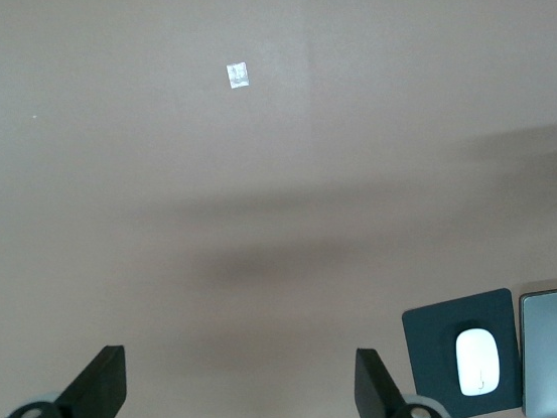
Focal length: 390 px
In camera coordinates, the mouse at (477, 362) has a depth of 58.6 centimeters.
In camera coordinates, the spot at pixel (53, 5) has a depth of 48.3 centimeters.
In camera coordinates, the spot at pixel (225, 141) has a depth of 52.6 centimeters.
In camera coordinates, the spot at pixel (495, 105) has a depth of 52.2 centimeters.
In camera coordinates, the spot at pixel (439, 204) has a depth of 55.1 centimeters.
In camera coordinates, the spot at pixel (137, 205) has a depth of 54.3 centimeters.
